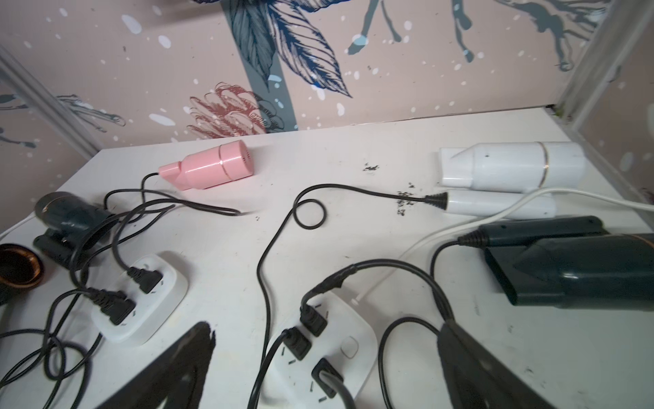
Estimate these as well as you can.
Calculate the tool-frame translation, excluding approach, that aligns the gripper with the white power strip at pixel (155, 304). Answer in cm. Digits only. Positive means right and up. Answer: [-22, -15]
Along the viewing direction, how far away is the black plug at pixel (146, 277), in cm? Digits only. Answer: 30
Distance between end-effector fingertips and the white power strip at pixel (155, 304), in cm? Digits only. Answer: 31
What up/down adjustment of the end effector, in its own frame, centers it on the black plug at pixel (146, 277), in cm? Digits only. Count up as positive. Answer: -13
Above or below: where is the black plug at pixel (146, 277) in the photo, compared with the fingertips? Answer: above
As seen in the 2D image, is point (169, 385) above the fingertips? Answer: no
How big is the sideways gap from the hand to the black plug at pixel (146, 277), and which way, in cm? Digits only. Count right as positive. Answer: -24
